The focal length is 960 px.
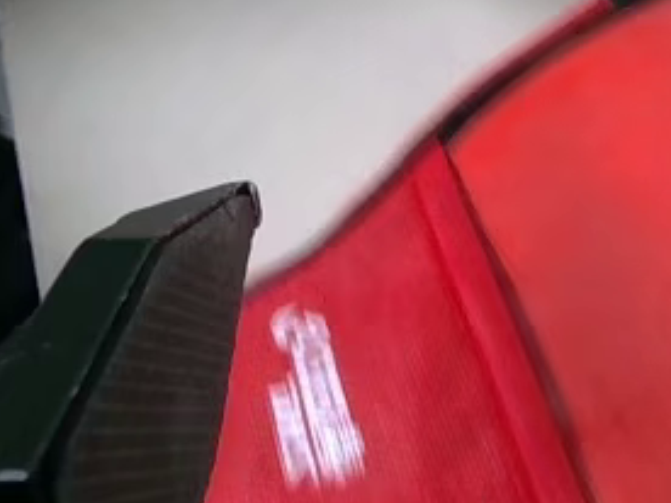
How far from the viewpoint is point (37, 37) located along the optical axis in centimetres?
32.6

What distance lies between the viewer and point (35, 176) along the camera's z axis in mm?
295

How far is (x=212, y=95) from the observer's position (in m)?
0.283

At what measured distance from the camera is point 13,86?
1.047ft

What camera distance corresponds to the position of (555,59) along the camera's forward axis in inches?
8.33

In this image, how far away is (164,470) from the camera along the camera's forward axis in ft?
0.263

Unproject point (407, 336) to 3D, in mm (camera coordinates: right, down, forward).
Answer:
(15, 17, 194)

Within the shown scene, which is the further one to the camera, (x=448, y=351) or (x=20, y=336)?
(x=448, y=351)

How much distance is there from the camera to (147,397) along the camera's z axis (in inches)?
3.01

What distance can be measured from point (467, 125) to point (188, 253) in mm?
138

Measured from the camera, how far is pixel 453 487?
0.177m

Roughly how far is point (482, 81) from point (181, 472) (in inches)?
5.99

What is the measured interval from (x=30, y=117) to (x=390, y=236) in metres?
0.153

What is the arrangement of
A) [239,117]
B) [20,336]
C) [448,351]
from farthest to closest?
[239,117] → [448,351] → [20,336]

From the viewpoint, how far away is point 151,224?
0.088m

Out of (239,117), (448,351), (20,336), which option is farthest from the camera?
(239,117)

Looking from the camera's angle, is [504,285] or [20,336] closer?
[20,336]

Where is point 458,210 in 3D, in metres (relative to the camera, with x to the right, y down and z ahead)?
(0.026, -0.009, 0.202)

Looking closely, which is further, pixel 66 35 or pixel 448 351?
pixel 66 35

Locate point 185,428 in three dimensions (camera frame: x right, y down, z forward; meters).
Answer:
(-0.012, 0.015, 0.085)

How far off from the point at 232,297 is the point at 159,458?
0.077 feet

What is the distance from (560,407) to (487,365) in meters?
0.016
